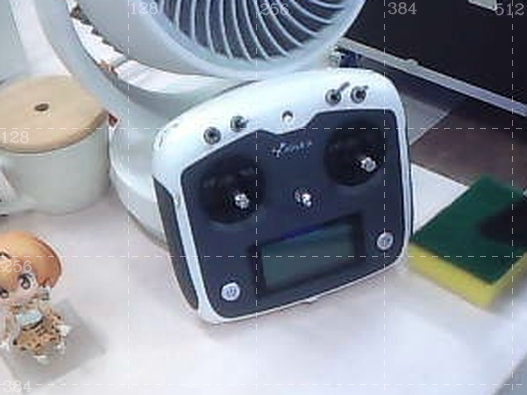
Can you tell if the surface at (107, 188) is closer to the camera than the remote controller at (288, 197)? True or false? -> False
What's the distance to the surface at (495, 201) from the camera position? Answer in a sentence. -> The photo places the surface at (495, 201) at a depth of 0.616 metres.
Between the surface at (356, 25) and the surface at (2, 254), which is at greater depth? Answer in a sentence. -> Of the surface at (356, 25) and the surface at (2, 254), the more remote from the camera is the surface at (356, 25).
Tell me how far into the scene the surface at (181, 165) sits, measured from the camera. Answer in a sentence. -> Measured from the camera, the surface at (181, 165) is 0.506 metres away.
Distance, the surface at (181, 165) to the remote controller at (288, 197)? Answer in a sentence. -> As the crow flies, the surface at (181, 165) to the remote controller at (288, 197) is 0.076 metres.
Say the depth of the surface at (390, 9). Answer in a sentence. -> In this image, the depth of the surface at (390, 9) is roughly 2.110 metres.
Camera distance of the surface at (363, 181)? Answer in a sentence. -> Measured from the camera, the surface at (363, 181) is 0.550 metres away.
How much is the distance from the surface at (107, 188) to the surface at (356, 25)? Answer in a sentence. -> distance from the surface at (107, 188) to the surface at (356, 25) is roughly 1.629 metres
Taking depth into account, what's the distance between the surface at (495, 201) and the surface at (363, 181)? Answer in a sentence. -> Measured in 3D, the distance from the surface at (495, 201) to the surface at (363, 181) is 0.127 metres.
